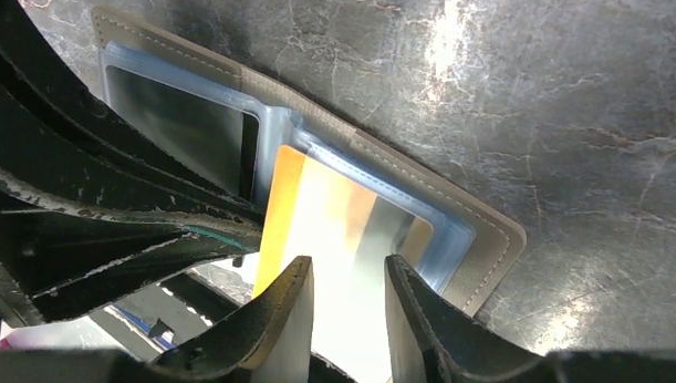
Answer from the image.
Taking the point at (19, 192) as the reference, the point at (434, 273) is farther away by 0.051 metres.
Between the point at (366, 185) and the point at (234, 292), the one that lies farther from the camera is the point at (234, 292).
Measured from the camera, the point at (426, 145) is 0.134 metres away.
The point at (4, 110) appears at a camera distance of 0.099 metres.
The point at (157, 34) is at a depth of 0.172 metres.
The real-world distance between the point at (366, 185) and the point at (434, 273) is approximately 0.036 metres.
